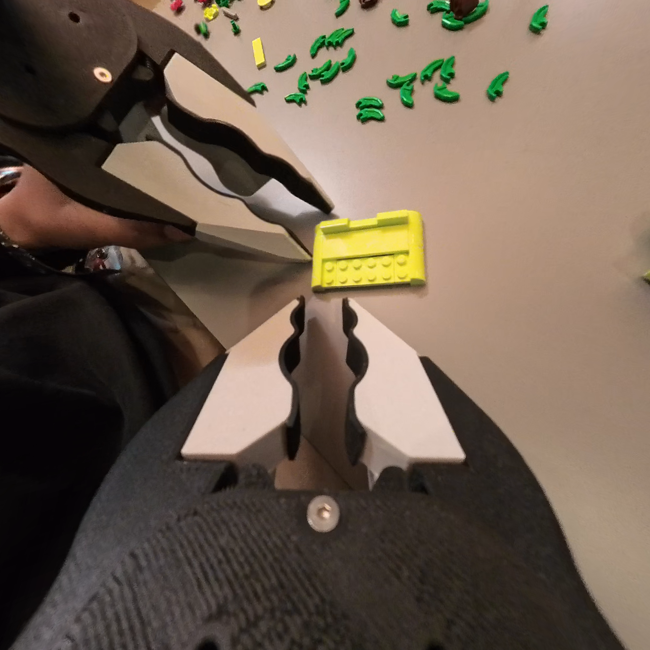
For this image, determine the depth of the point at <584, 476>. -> 4.3 in from the camera.
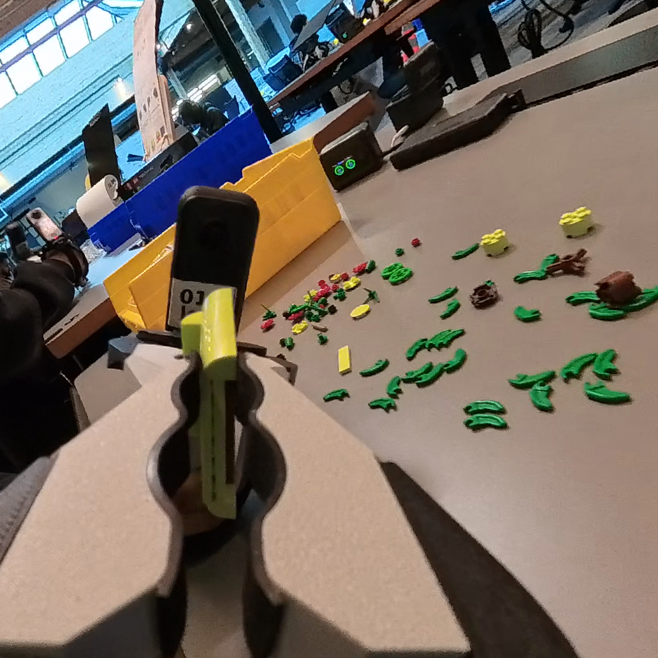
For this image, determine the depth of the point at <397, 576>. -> 2.8 in from the camera.
